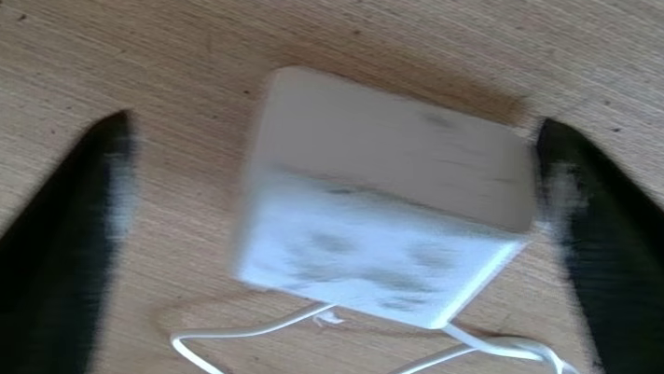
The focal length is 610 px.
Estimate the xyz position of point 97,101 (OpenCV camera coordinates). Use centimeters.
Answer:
(-5.3, -1.9, 13.1)

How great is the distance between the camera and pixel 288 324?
0.202 m

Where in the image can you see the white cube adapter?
(380, 192)

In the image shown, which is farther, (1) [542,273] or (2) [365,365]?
(2) [365,365]

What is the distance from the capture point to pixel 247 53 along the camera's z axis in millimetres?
118

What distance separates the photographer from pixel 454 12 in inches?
4.26

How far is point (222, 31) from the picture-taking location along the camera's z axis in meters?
0.115

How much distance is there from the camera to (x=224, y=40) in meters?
0.116

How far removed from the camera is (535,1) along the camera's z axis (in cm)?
10.5

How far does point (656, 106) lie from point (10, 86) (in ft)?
0.444

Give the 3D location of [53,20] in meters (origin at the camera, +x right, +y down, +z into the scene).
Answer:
(-0.056, -0.033, 0.115)

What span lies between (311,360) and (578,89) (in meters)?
0.139

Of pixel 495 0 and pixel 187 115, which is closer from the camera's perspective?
pixel 495 0

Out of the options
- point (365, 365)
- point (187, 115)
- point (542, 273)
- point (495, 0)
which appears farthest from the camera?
point (365, 365)

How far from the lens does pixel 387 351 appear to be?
208 millimetres

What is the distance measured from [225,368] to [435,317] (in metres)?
0.128

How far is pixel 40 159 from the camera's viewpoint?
0.480 feet

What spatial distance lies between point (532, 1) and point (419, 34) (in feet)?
0.065
